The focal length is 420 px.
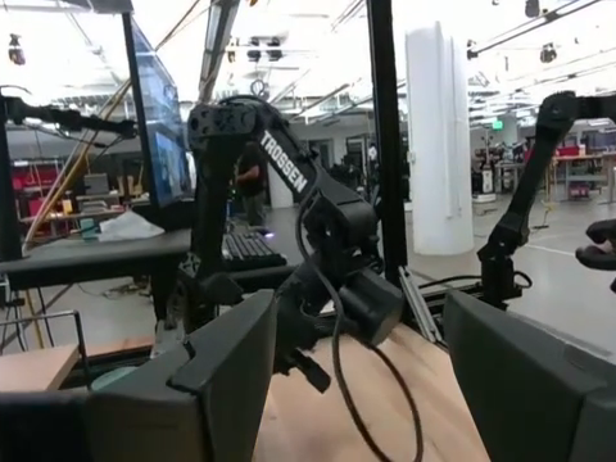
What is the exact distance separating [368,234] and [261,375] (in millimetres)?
385

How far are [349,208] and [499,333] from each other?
384 millimetres

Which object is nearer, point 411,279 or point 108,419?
point 108,419

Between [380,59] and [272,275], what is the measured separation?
57.0cm

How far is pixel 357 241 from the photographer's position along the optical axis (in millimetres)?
458

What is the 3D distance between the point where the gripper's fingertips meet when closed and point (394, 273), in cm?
68.0

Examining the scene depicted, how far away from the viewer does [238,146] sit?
1.845 ft

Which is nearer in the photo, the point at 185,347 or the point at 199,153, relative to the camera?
the point at 185,347

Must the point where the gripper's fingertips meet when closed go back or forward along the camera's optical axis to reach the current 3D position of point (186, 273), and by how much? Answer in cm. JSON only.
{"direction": "forward", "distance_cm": 51.1}

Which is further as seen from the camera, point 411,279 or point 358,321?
point 411,279

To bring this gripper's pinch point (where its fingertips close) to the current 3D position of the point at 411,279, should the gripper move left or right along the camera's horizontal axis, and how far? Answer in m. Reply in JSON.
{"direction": "right", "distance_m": 0.181}

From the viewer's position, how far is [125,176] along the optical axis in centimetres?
466.9

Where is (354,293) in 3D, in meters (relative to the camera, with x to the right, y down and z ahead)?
(0.053, 0.070, 0.463)

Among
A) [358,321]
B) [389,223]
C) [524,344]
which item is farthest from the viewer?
[389,223]

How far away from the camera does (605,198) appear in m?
4.84

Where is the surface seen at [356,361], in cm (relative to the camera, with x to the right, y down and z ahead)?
(7.8, 20.8, 65.9)

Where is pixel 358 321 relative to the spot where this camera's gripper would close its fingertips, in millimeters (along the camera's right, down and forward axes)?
(43, 81, 351)

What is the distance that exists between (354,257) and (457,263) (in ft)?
11.64

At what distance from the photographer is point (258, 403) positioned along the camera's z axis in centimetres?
8.8

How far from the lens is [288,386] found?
0.60 metres

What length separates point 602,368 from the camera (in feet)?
0.21

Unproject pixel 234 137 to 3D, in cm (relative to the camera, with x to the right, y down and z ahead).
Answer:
(-9.5, -12.1, 54.7)

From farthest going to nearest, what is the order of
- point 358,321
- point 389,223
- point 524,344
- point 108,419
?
point 389,223, point 358,321, point 524,344, point 108,419

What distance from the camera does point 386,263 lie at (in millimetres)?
773

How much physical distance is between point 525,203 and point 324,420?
0.56 metres

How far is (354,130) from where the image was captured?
5.08 m

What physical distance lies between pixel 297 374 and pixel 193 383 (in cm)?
60.8
